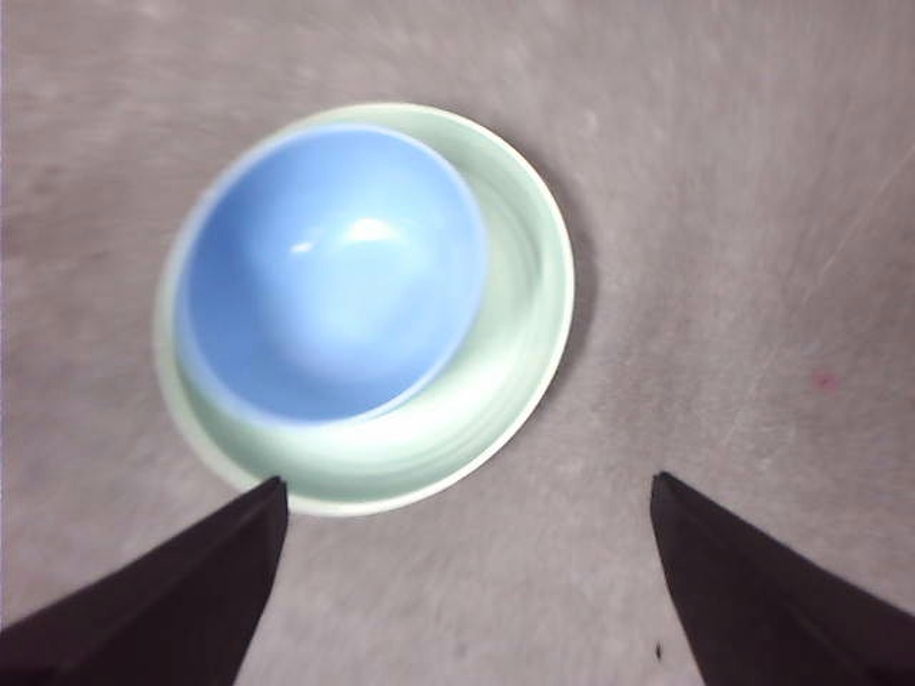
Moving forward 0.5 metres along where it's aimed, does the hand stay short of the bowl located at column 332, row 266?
No.

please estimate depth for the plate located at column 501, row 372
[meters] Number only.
0.301

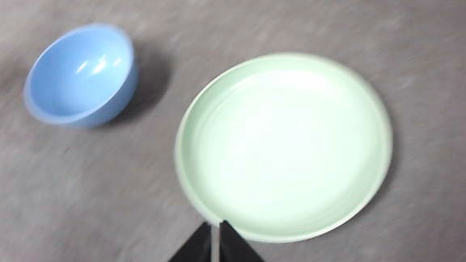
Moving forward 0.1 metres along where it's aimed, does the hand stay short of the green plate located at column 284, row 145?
Yes.

